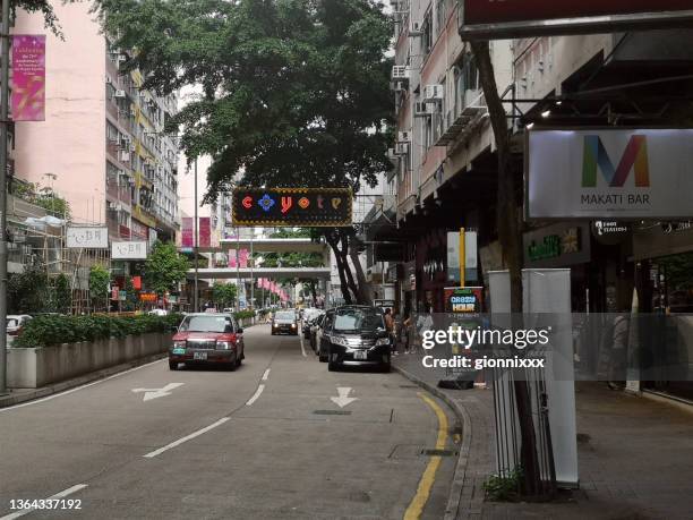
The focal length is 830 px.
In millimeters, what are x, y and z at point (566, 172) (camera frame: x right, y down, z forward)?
(2370, -938, 8914)

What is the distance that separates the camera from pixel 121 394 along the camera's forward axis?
17016 mm

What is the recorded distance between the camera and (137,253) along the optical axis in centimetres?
4891

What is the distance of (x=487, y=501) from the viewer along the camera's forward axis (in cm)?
750

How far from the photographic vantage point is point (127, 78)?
63.1m

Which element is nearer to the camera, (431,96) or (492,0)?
(492,0)

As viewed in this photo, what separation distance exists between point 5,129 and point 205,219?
5258 centimetres

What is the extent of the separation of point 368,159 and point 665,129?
1121 inches

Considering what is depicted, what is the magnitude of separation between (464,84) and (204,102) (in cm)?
1411

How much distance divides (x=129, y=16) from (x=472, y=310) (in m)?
20.4

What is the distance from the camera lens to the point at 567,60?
13594 mm

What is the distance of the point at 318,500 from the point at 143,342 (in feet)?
67.2

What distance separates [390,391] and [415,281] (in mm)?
20579

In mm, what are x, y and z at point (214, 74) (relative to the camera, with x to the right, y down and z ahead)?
(-5226, -7357, 32812)

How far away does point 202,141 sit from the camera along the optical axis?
31344mm

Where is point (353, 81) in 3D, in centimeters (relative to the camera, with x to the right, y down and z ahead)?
(30, -734, 3400)

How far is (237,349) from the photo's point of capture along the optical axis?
24125mm

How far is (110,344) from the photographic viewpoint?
23000 mm

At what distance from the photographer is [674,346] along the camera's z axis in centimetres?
1385

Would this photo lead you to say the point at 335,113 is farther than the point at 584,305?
Yes

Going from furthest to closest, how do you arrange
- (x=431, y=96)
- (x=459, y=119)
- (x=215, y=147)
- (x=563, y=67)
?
(x=215, y=147) > (x=431, y=96) > (x=459, y=119) > (x=563, y=67)

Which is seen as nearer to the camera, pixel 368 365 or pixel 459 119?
pixel 459 119

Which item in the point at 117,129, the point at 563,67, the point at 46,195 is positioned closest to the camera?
the point at 563,67
